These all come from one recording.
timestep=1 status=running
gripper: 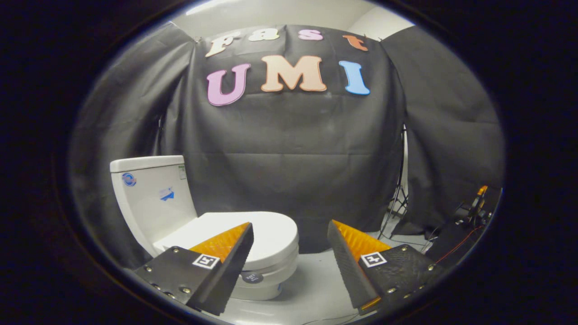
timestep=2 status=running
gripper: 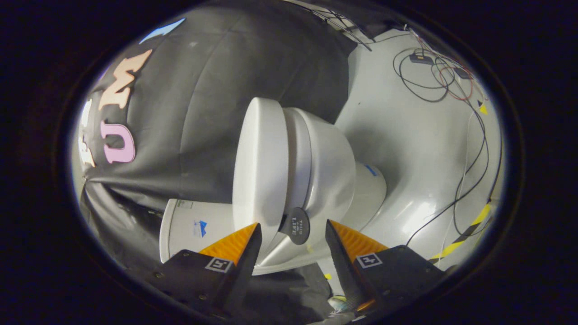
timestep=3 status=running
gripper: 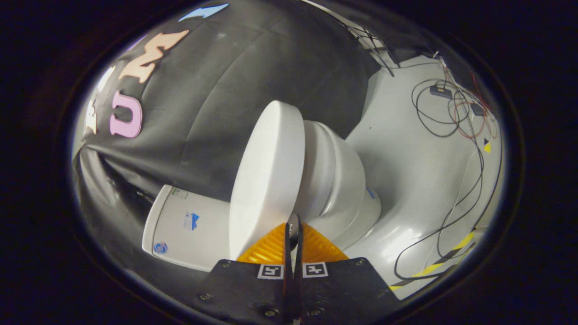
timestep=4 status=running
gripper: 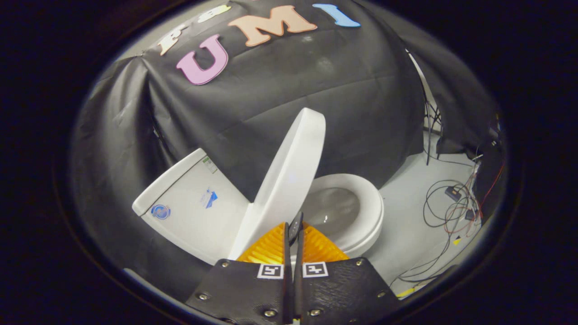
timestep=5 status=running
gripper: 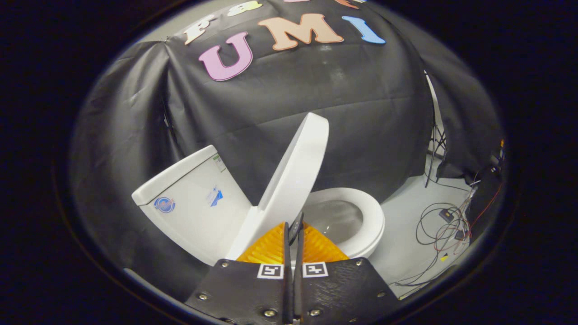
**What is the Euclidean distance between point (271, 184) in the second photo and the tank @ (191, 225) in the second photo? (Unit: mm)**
458mm

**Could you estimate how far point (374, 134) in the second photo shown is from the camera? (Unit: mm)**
484mm

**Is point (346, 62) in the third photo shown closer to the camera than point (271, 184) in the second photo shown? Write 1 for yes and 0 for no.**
0

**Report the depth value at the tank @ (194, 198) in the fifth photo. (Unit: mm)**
331mm

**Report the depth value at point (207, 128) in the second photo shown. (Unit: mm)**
559mm

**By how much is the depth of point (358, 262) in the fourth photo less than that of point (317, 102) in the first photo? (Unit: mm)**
656mm

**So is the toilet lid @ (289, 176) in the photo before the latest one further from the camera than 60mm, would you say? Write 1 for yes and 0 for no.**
1

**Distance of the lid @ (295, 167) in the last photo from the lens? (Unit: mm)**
133mm

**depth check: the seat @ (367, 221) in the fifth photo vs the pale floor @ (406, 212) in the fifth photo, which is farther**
The pale floor

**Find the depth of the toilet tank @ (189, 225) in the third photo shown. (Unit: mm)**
359mm

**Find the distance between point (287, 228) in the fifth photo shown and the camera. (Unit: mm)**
123mm

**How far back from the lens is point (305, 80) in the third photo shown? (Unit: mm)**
522mm

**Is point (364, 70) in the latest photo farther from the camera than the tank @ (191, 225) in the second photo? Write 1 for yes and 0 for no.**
1

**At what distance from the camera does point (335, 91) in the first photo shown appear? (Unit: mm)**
709mm

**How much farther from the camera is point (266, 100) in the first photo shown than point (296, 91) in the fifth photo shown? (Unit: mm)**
133mm

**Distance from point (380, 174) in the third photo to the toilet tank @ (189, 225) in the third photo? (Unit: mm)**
697mm

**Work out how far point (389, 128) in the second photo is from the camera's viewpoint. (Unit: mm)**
423mm

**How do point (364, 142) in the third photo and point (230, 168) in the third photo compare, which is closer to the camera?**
Point (364, 142) in the third photo

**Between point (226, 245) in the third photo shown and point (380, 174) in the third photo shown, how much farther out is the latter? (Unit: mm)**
104mm

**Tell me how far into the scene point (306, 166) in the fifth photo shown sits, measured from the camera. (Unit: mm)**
134mm

